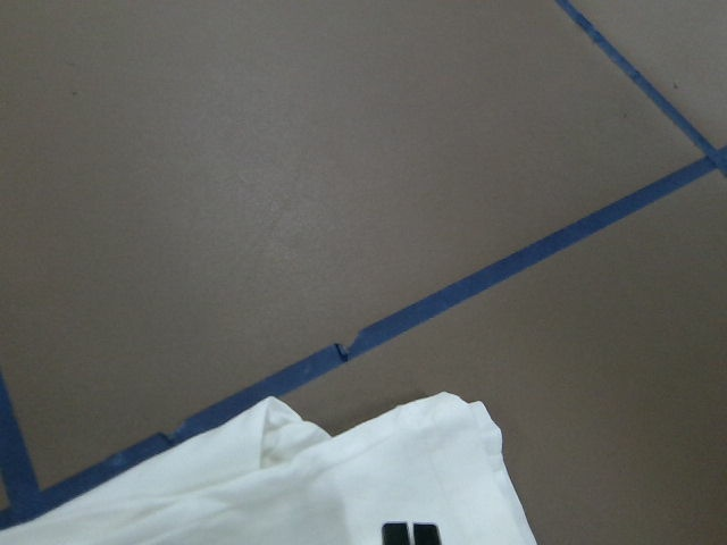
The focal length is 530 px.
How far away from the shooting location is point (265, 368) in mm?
220

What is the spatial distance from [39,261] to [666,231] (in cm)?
31.4

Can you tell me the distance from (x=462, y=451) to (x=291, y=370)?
7.7 centimetres

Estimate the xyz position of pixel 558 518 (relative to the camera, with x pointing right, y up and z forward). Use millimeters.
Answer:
(77, -99, 209)

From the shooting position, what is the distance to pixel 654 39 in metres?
0.37

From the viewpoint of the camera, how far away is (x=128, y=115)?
0.27m

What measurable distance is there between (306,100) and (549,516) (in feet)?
0.78

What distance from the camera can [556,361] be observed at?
242mm

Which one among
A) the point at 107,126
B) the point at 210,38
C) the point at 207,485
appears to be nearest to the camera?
the point at 207,485

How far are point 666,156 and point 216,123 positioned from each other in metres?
0.26

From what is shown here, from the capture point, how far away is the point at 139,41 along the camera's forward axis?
295 mm

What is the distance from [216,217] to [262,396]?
0.09 metres

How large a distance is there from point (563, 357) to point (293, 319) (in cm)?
12.6

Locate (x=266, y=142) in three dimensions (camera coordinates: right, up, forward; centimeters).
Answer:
(-5.2, 6.7, 27.6)

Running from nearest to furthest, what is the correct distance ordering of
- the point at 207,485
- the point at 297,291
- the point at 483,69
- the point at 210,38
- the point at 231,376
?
1. the point at 207,485
2. the point at 231,376
3. the point at 297,291
4. the point at 210,38
5. the point at 483,69

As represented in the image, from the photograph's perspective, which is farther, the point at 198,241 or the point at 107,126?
the point at 107,126

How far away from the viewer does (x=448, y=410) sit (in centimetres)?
21.6

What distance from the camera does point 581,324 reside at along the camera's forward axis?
25.3 cm

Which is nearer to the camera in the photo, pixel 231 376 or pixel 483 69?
pixel 231 376

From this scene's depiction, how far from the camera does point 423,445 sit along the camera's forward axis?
20.7 cm

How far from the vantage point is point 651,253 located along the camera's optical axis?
0.28 metres

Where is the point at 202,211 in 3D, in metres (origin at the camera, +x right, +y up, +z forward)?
(-0.077, 0.028, 0.251)

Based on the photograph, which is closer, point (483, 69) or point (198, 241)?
point (198, 241)
